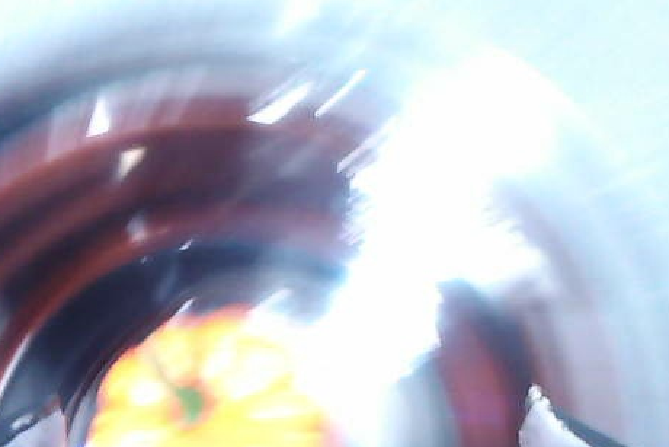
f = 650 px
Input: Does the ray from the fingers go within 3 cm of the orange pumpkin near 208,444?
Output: No.
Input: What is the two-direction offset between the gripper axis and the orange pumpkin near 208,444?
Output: Left: 2.5 cm and down: 3.8 cm.
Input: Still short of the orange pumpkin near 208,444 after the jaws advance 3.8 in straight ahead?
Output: No.
